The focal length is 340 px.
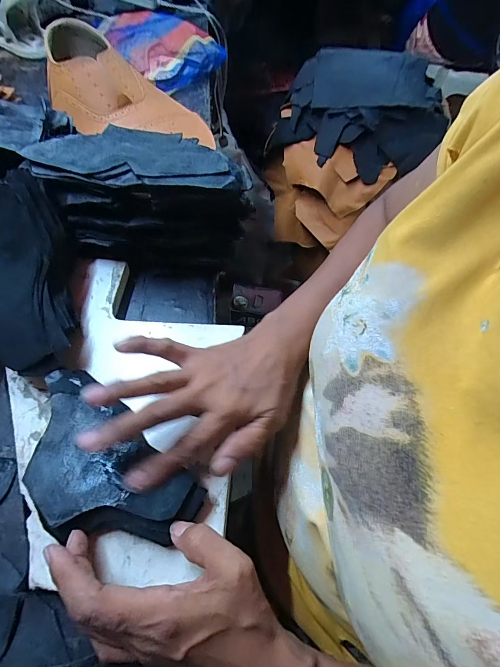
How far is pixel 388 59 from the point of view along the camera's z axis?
0.859 m

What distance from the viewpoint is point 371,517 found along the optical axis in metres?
0.164

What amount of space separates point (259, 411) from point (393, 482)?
4.43 inches

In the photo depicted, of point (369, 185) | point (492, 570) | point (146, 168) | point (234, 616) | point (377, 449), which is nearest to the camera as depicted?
point (492, 570)

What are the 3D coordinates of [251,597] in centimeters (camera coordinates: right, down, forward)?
(0.1, 16.0, 20.1)

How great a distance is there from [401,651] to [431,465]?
3.16 inches

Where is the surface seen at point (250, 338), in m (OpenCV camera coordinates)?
(0.001, 0.005, 0.293)

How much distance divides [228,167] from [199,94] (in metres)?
0.391

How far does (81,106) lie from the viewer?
0.505 meters

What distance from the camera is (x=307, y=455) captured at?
0.273 metres

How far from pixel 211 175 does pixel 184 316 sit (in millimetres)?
142

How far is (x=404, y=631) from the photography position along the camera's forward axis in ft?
0.466

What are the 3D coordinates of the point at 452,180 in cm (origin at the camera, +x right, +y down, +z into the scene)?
(9.7, -7.2, 16.3)

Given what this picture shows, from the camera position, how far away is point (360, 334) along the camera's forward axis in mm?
191

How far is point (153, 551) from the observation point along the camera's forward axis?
0.247 m

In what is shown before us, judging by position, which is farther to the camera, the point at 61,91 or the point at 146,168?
the point at 61,91

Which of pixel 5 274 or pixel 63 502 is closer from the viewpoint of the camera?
pixel 63 502

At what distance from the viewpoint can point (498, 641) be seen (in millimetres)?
120

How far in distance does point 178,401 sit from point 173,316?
15.4 cm

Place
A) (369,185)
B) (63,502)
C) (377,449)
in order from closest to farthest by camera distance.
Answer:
(377,449) < (63,502) < (369,185)

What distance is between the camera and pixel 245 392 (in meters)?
0.257

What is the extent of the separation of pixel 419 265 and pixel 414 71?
0.976 m

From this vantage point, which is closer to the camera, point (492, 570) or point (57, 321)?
point (492, 570)
